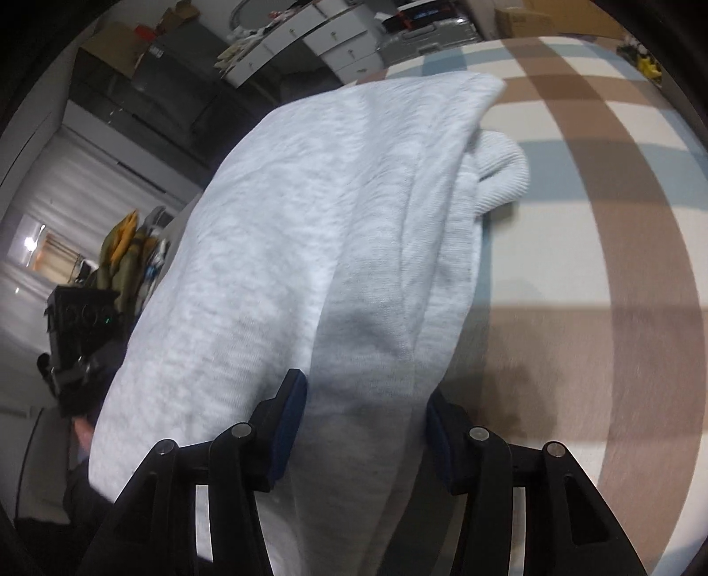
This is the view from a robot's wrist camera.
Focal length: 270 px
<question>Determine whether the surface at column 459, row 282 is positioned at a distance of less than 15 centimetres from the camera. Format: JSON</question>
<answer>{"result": true}</answer>
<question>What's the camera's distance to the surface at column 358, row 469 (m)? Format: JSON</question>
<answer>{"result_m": 0.09}</answer>
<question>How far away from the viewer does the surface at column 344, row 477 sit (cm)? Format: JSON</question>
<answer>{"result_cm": 9}</answer>
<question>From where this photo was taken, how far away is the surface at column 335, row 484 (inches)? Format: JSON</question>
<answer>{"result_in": 3}</answer>
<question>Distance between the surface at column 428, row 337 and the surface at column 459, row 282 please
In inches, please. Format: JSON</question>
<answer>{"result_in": 1}</answer>
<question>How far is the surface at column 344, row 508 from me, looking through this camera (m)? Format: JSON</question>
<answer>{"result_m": 0.08}</answer>
